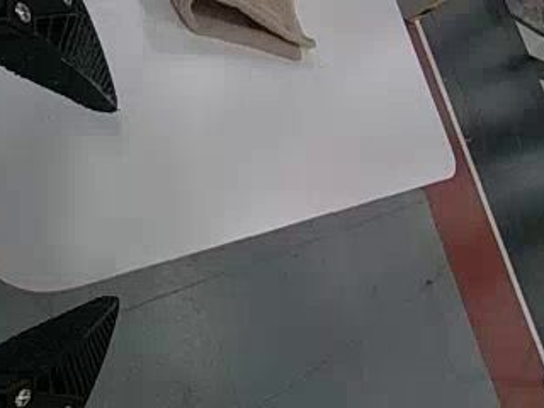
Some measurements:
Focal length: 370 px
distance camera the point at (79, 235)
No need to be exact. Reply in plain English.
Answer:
Relative to the camera, the point at (79, 235) sits at a depth of 8in.
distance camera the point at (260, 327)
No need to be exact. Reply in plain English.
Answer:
Relative to the camera, the point at (260, 327) sits at a depth of 49in.
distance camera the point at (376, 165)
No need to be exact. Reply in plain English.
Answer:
Relative to the camera, the point at (376, 165) sits at a depth of 17in.
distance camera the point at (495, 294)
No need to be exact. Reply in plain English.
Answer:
Relative to the camera, the point at (495, 294) sits at a depth of 96in.
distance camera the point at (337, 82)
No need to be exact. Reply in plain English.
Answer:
Relative to the camera, the point at (337, 82) sits at a depth of 17in.
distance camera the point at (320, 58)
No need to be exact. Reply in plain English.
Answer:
Relative to the camera, the point at (320, 58) sits at a depth of 17in.
